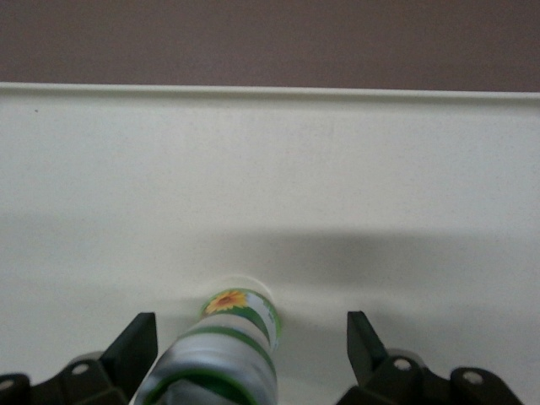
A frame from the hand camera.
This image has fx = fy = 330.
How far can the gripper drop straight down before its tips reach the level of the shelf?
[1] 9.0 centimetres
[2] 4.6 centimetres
[2] 4.6 centimetres
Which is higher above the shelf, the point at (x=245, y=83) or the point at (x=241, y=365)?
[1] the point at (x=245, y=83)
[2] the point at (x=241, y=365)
[2] the point at (x=241, y=365)
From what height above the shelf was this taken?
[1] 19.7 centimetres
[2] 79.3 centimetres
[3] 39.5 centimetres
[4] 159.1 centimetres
[1] 19.7 centimetres
